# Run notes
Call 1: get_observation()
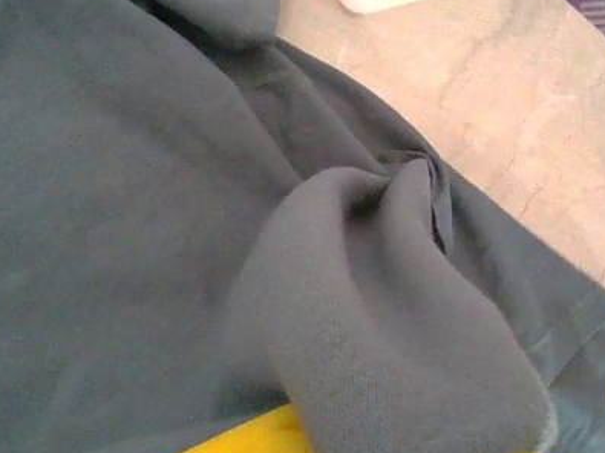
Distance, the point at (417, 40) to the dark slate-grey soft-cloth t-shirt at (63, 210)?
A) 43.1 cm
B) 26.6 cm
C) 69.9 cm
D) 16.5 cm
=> B
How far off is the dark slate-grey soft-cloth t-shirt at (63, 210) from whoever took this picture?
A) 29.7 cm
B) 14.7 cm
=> A
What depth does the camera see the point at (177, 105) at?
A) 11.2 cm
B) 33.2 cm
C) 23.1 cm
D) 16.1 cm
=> B
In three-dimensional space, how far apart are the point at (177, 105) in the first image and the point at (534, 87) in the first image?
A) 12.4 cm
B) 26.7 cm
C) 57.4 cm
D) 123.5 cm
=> B
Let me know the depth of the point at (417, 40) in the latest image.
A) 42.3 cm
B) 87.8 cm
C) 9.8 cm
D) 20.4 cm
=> A
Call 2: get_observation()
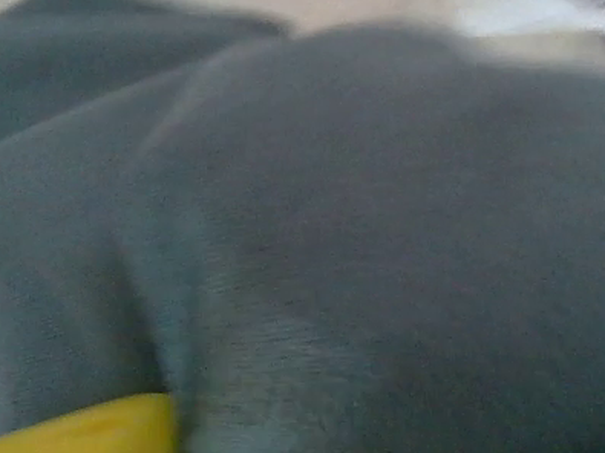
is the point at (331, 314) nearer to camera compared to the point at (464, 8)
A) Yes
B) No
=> A
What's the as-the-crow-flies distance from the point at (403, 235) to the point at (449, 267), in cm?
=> 1.0 cm.
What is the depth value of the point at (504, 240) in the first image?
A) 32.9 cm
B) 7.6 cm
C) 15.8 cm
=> A
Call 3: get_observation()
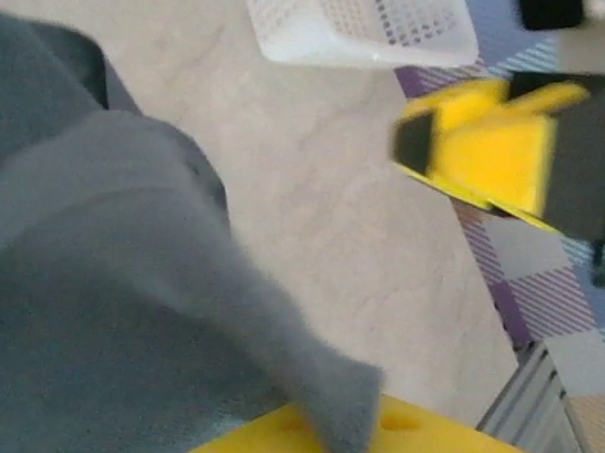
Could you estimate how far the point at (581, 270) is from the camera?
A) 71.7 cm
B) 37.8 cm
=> A
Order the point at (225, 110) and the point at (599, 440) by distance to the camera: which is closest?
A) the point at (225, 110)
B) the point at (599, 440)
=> A
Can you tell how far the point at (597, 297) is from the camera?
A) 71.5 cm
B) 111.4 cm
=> A
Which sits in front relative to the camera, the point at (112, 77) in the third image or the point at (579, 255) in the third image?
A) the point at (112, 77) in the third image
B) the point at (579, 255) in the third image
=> A
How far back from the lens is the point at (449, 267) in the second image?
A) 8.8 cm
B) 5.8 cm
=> A
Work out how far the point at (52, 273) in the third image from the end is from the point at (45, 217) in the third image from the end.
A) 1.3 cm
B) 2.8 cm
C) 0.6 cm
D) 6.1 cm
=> B
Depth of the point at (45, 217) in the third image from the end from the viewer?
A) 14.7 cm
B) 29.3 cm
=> B
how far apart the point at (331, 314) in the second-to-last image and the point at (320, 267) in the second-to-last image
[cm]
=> 0.9 cm.
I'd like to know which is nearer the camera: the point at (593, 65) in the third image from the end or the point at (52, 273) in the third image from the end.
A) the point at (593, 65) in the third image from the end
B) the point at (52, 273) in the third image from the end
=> B
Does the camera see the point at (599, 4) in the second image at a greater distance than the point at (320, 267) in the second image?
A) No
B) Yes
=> B
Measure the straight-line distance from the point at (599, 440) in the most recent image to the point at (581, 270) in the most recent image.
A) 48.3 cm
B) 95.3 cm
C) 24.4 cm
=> C
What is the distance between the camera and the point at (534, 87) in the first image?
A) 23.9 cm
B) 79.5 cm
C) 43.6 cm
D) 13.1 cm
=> C
